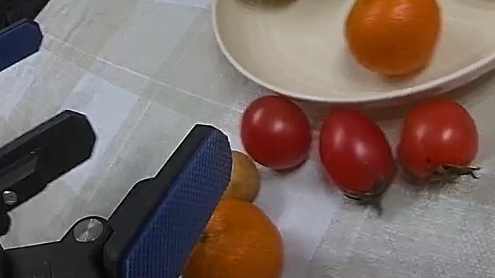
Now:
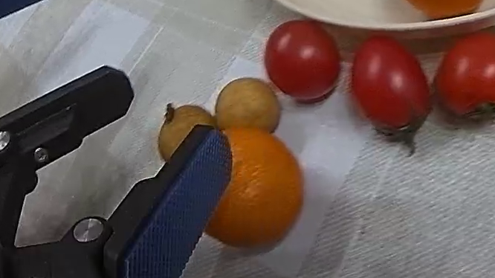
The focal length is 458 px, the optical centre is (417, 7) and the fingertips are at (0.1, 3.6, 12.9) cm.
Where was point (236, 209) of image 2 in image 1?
[222, 270]
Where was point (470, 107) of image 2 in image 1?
[429, 170]
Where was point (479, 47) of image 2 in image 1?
[436, 113]
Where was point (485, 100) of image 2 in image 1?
[442, 164]
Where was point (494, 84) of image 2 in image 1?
[451, 148]
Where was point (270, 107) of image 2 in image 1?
[249, 178]
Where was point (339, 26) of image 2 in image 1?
[305, 100]
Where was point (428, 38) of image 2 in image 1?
[389, 106]
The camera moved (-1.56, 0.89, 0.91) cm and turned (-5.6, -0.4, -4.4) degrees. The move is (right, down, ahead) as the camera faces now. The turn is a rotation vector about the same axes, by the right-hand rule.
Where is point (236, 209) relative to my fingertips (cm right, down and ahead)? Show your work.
Match in image 1: (222, 270)
Lens distortion: too large to triangulate
Depth ≈ 11.9 cm
Right of the camera ≈ -5.4 cm
Down from the camera ≈ 6.0 cm
Offset = (right, down, depth) - fingertips = (-5.4, 6.0, 11.9) - (0.1, 3.6, 12.9) = (-5.5, 2.4, -1.0) cm
Is that point where the fingertips would close? no
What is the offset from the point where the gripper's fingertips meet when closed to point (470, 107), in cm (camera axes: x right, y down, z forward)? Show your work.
Match in image 1: (429, 170)
Lens distortion: small
With the camera's turn undone = (429, 170) rotated by (5.6, 0.4, 4.4) degrees = (421, 122)
Parallax in x = 421 - 470 = -49 px
Pixels from centre = 421 - 417 = 4 px
Depth = (focal length * move right - pixels from centre * move ahead) / parallax = (458 * (-1.56) - 4 * 0.91) / (-49) = (-714.48 - 3.64) / (-49) = -718.12 / (-49) = 14.7 cm
Right of the camera = (x - centre x) * depth / focal length = (470 - 417) * 14.7 / 458 = 1.7 cm
Down from the camera = (y - centre y) * depth / focal length = (107 - 7) * 14.7 / 458 = 3.2 cm
Offset = (right, down, depth) - fingertips = (1.7, 3.2, 14.7) - (0.1, 3.6, 12.9) = (1.6, -0.4, 1.8) cm
Is that point where the fingertips would close? no
